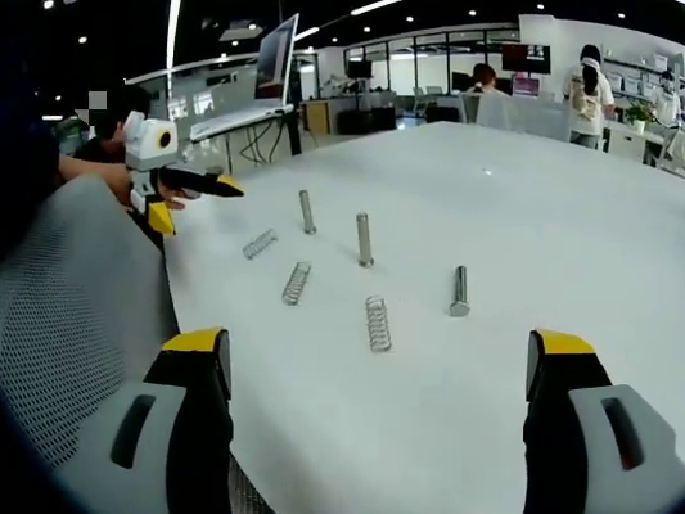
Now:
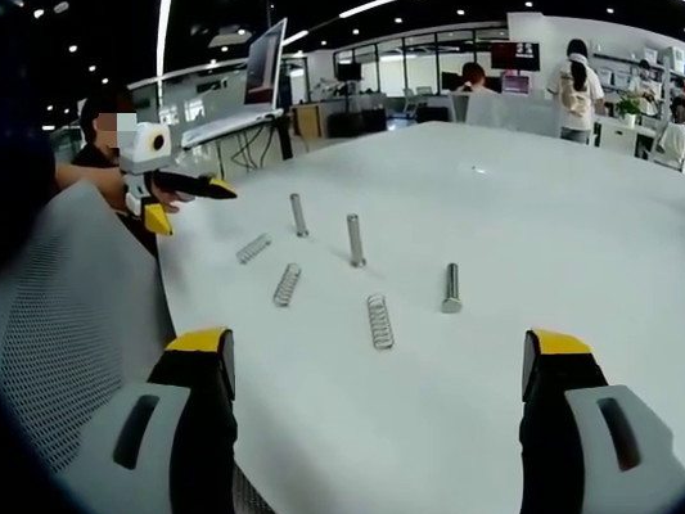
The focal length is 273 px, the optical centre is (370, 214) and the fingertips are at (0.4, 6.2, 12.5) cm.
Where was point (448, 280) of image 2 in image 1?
[457, 283]
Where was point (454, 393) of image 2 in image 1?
[460, 395]
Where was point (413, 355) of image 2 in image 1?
[417, 357]
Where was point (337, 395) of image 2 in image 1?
[345, 394]
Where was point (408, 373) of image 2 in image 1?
[410, 376]
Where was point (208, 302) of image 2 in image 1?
[213, 299]
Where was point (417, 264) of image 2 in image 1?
[425, 264]
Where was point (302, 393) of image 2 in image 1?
[310, 392]
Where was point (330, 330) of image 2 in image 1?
[339, 330]
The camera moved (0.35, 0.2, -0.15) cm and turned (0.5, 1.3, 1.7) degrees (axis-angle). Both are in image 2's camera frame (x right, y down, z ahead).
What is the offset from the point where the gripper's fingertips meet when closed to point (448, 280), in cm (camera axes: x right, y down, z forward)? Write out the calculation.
Match in image 1: (457, 283)
Lens distortion: small
Corrected for the turn = (457, 283) rotated by (-0.5, -1.3, -1.7) degrees = (452, 283)
Shift in x = 452 - 448 = 4 px, too small to triangulate
Depth by eye ≈ 24.3 cm
Right of the camera ≈ 7.3 cm
Down from the camera ≈ 6.2 cm
Offset = (right, down, depth) - fingertips = (7.3, 6.2, 24.3) - (0.4, 6.2, 12.5) = (6.9, 0.0, 11.8) cm
Would closing now pinch that exact spot? no
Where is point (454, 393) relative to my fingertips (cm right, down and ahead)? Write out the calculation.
Match in image 1: (460, 395)
Lens distortion: too large to triangulate
Depth by eye ≈ 14.6 cm
Right of the camera ≈ 5.6 cm
Down from the camera ≈ 11.9 cm
Offset = (right, down, depth) - fingertips = (5.6, 11.9, 14.6) - (0.4, 6.2, 12.5) = (5.2, 5.7, 2.1) cm
Would closing now pinch that exact spot? no
